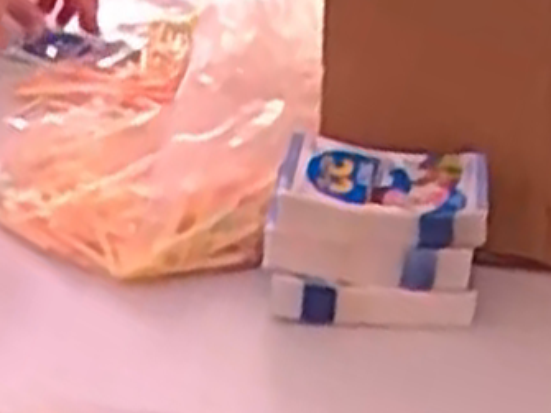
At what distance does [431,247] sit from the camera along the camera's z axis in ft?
2.035

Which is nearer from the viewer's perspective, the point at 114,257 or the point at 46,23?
the point at 114,257

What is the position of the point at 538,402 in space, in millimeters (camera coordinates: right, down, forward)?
(132, 98, 634)

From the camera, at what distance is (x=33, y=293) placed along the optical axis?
0.704 meters

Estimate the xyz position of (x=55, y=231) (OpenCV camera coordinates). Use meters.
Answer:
(-0.121, 0.014, 0.708)

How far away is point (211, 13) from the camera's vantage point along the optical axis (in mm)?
655

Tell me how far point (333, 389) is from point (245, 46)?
191 millimetres

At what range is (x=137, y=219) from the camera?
0.684 meters

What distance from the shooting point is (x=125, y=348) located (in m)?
0.654

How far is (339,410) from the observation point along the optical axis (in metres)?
0.627

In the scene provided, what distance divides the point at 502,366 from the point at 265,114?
0.181 metres

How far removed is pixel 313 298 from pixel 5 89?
358 millimetres

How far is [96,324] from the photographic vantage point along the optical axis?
672mm

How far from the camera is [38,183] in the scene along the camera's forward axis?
77.2 centimetres

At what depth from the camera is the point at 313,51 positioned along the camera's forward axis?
2.246 ft

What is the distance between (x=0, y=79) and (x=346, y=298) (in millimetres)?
384

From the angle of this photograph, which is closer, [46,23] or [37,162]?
[37,162]

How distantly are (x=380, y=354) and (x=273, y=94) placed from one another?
0.152m

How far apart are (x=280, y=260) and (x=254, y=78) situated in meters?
0.114

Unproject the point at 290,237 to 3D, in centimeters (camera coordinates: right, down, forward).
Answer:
(0.7, 1.5, 62.7)

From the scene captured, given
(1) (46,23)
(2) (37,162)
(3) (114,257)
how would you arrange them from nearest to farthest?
(3) (114,257) → (2) (37,162) → (1) (46,23)

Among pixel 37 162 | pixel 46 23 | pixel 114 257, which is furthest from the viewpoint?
pixel 46 23
